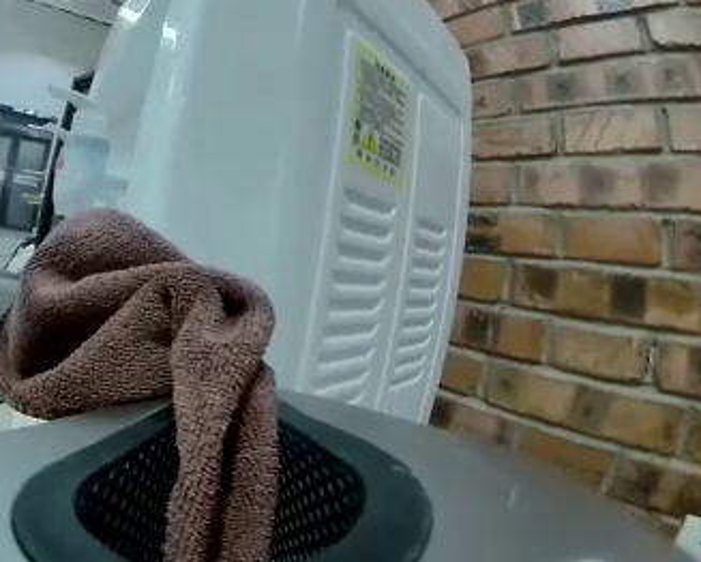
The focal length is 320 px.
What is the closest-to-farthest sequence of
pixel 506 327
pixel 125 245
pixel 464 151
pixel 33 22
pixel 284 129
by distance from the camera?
pixel 125 245 → pixel 284 129 → pixel 464 151 → pixel 506 327 → pixel 33 22

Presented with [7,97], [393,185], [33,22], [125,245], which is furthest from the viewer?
[7,97]

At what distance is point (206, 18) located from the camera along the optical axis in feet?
0.272

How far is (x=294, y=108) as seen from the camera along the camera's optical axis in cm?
12.2

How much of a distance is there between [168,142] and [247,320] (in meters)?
0.061

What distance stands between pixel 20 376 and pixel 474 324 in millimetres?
452

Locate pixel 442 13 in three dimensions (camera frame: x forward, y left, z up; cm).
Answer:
(44.3, -18.2, 41.1)

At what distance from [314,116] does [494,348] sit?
0.379 meters

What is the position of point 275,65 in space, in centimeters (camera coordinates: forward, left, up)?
(11.0, 2.5, 8.6)

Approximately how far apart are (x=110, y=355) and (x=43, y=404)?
0.101 ft

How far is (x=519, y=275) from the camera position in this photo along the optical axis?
1.331 feet

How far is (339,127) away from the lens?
146 millimetres

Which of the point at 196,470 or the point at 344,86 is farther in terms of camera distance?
the point at 344,86

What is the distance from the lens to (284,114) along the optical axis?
11.8 centimetres

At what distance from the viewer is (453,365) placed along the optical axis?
0.450 meters

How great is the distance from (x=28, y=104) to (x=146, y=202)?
4.472 meters

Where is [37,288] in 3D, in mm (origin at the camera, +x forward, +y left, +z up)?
(71, 97, -6)

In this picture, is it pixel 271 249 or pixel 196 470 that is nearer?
pixel 196 470

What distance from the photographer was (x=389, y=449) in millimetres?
81

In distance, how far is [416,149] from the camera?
0.210 metres

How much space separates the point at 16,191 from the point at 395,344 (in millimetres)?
4907

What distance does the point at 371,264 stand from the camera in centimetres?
18.5

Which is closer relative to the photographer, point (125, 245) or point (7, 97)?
point (125, 245)
